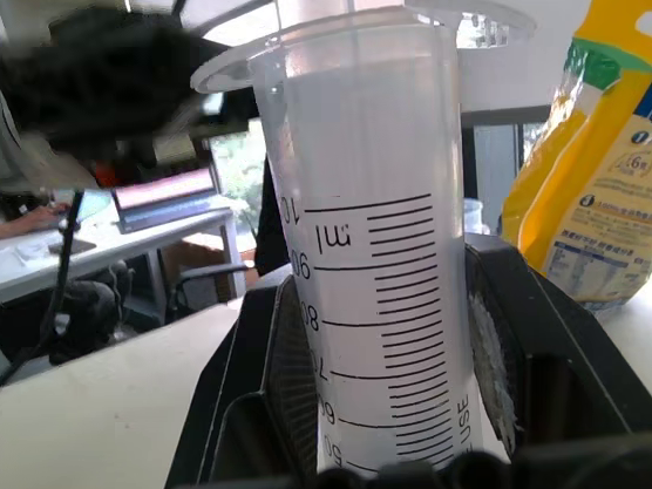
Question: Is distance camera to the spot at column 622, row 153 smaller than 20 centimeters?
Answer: no

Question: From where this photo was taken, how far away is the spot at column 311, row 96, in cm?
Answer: 7 centimeters

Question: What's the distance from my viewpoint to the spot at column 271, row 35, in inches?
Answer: 3 inches

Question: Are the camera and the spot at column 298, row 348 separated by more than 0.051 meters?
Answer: yes

